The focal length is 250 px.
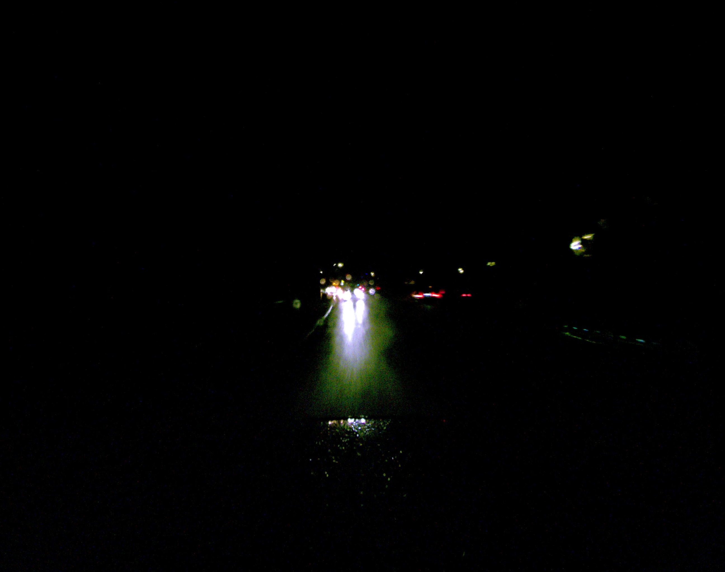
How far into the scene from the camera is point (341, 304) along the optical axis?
23.8m

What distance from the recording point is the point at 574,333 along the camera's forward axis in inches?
321

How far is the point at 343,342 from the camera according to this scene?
7.75m

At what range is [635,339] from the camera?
7.11 meters

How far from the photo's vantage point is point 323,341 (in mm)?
8041

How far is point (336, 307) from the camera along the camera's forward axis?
21017mm

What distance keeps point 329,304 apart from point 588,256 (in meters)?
39.1

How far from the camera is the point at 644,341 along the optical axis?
6.78m

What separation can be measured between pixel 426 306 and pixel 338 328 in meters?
11.3

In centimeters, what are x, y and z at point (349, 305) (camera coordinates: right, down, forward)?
(-129, 147, 2265)

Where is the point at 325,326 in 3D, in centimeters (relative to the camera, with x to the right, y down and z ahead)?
(-167, 164, 1112)

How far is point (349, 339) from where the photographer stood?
8.11m

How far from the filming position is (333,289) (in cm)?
6996

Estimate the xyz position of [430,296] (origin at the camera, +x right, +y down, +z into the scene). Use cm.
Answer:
(473, 54, 1809)
